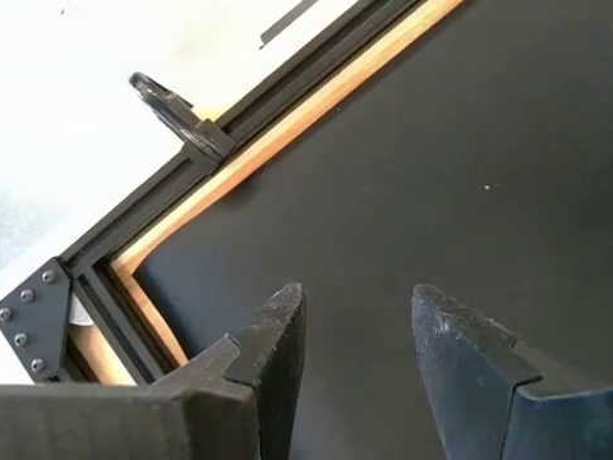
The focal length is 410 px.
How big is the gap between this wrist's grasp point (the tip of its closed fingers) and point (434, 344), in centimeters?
2.5

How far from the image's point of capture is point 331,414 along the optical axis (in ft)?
0.833

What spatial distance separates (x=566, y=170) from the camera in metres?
0.233

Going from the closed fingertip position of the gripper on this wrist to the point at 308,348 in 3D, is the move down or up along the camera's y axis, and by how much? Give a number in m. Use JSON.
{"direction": "down", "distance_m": 0.054}

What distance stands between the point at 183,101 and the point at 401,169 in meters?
0.146

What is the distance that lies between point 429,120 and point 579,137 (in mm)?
86

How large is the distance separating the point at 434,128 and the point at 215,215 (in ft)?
0.489

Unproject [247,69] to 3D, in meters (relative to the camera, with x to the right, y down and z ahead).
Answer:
(-0.037, -0.101, 0.262)

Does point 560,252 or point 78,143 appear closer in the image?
point 560,252

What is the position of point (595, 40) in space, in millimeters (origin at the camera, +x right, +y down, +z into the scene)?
(169, -111, 232)

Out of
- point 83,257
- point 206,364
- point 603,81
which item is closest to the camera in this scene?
point 206,364

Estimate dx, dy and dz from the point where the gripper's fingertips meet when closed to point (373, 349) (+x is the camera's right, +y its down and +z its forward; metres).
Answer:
(0.026, 0.053, 0.142)

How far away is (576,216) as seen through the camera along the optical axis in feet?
0.760

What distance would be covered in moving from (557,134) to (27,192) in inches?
13.73

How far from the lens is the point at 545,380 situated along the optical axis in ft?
0.193

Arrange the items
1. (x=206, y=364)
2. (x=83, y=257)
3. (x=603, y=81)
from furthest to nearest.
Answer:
(x=83, y=257) → (x=603, y=81) → (x=206, y=364)

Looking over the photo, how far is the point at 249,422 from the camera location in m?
0.051

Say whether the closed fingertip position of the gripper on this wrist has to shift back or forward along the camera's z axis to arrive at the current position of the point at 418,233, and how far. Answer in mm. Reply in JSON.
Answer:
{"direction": "forward", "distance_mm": 139}

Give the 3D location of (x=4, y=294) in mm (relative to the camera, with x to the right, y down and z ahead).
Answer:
(-205, 44, 288)

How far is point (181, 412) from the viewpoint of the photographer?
0.034 m

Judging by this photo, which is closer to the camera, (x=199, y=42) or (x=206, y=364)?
(x=206, y=364)

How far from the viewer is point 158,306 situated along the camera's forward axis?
10.89 inches

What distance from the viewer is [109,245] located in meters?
0.272

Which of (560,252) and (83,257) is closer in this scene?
(560,252)

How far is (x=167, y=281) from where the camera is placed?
0.277 m

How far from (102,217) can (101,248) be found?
2.0cm

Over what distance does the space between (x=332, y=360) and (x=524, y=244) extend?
5.30 inches
